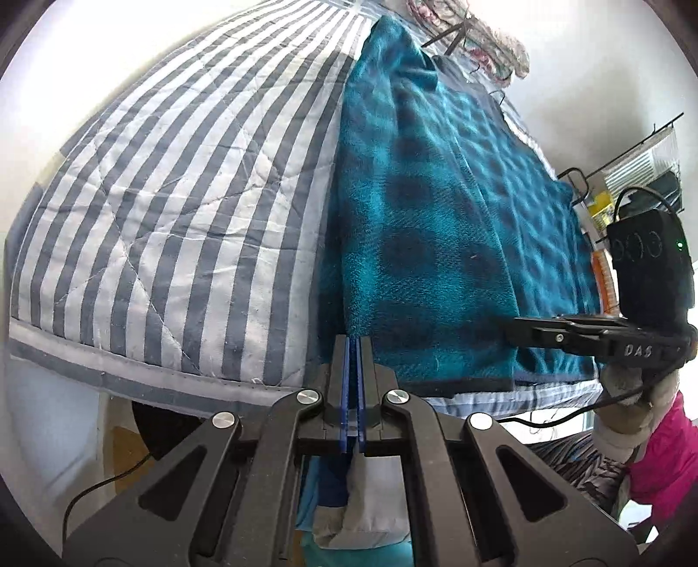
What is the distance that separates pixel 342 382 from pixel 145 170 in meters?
0.173

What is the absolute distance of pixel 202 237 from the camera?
5.40 inches

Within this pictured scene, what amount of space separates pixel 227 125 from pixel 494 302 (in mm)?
238

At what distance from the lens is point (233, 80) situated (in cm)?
18.8

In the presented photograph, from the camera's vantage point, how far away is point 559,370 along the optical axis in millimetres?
248

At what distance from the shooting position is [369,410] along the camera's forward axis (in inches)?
3.03

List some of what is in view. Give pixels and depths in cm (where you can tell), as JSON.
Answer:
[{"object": "crumpled floral cloth", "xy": [480, 34]}, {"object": "wire rack", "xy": [633, 175]}, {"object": "teal fleece garment", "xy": [440, 210], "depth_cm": 18.3}, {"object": "striped bed quilt", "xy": [175, 210], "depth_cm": 13.2}]

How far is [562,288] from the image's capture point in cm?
32.6

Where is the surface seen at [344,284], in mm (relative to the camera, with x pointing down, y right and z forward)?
(3, -3, 152)

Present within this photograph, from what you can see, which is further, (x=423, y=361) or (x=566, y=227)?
(x=566, y=227)

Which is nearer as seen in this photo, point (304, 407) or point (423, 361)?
point (304, 407)

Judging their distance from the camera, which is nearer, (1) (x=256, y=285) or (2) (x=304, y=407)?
(2) (x=304, y=407)

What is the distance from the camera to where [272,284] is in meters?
0.150

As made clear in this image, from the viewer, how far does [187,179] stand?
0.141 meters

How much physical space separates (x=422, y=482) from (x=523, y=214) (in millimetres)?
400

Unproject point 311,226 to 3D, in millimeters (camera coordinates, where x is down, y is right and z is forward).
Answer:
(-35, -25, 174)

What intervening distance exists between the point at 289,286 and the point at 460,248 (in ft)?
0.384

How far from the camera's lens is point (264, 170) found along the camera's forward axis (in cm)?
17.1
